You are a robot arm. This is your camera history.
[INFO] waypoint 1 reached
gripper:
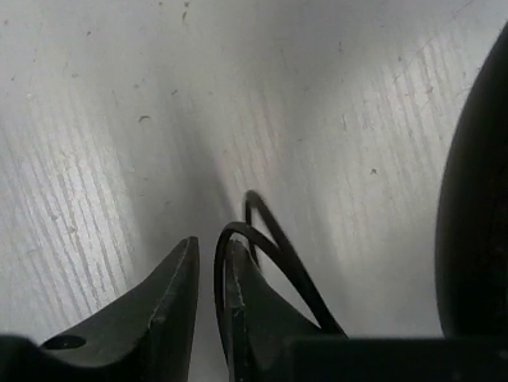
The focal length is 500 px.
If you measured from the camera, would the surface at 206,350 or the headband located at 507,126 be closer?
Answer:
the headband located at 507,126
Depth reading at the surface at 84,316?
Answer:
about 15.1cm
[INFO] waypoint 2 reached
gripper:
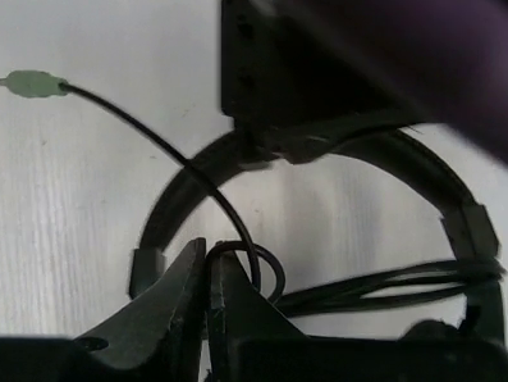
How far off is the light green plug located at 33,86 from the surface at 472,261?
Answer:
about 25.8cm
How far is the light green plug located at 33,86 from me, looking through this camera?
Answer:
about 29.8cm
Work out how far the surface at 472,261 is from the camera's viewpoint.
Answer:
about 21.7cm
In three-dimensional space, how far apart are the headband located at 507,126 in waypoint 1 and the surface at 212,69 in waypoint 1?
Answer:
about 9.7cm
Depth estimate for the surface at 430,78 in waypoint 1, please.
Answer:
about 15.7cm
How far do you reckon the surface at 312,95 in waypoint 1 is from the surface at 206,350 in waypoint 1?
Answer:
about 8.6cm
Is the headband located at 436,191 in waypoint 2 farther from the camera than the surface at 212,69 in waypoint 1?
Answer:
yes
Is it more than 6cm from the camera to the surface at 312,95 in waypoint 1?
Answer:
yes
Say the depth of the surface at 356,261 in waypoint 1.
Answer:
about 16.0cm
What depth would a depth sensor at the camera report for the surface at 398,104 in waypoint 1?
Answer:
about 15.7cm
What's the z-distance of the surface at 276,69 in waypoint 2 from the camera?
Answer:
about 16.2cm
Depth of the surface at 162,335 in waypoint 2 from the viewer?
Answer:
about 7.8cm
